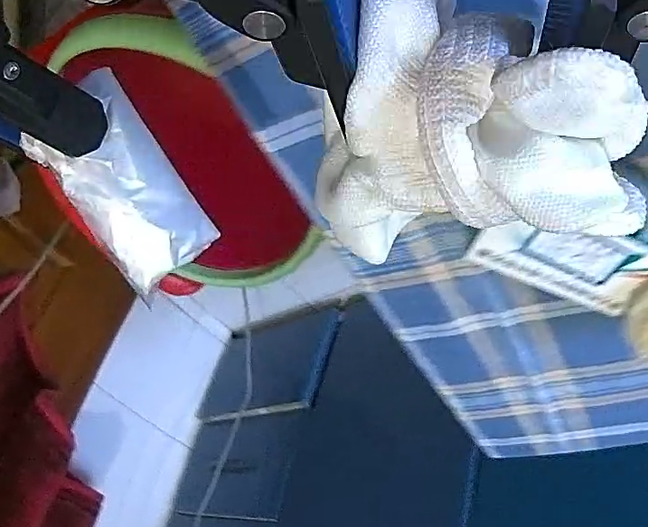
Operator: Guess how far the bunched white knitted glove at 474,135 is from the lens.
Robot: About 8.8 cm
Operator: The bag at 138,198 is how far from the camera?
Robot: About 16.7 cm
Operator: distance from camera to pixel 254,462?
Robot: About 105.1 cm
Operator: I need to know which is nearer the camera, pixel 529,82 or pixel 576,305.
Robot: Pixel 529,82
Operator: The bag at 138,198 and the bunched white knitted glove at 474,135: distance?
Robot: About 11.5 cm
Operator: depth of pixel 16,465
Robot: About 68.6 cm
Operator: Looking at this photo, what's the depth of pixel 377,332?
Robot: About 106.2 cm
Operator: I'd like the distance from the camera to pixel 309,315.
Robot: About 125.8 cm
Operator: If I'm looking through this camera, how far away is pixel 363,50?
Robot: About 9.4 cm
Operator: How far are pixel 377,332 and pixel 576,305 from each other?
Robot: About 78.3 cm
